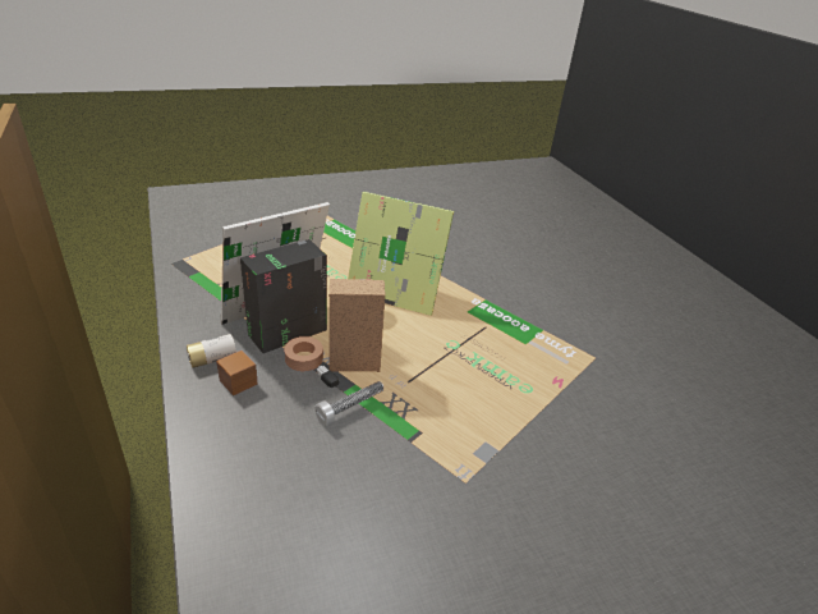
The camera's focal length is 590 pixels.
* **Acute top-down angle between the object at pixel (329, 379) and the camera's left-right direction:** 50°
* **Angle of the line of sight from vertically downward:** 55°
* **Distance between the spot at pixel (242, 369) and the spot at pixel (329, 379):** 116 mm
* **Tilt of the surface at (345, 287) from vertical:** 89°
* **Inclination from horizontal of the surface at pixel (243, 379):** 90°
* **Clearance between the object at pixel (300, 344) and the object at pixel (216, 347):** 67 mm
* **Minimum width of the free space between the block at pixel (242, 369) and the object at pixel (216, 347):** 23 mm
